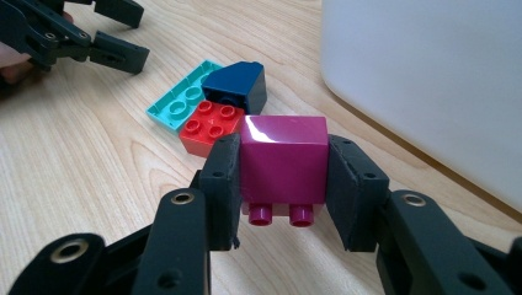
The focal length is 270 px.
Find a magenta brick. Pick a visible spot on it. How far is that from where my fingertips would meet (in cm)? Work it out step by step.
Where the fingertips would meet: at (281, 163), depth ≈ 11.2 cm
Magenta brick: at (283, 150), depth ≈ 9.6 cm
Forward = object depth - fingertip depth = 9.6 - 11.2 = -1.6 cm
Right of the fingertips ≈ 0.0 cm
Down from the fingertips ≈ -0.5 cm
Total distance = √(forward² + right² + down²) = √((-1.6)² + 0.0² + (-0.5)²) = 1.7 cm
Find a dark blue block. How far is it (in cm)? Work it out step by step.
Pixel: (234, 87)
Edge pixels: (202, 87), (265, 87)
Span in pixels = 265 - 202 = 63 px
Real span ≈ 4.1 cm
Depth = focal length × real span / span in pixels = 270 × 4.1 / 63 = 17.6 cm
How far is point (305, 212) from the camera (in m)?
0.101
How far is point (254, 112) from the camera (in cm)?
17.6
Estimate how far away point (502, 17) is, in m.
0.084
